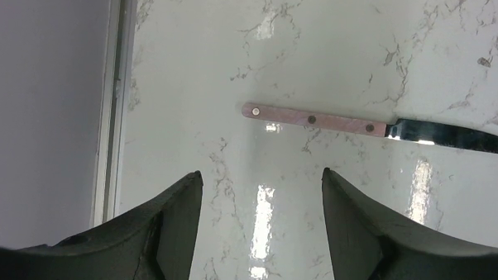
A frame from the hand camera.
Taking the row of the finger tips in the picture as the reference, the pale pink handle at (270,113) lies above it.
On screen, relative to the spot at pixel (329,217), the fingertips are higher.
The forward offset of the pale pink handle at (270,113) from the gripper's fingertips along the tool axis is 0.106 meters.
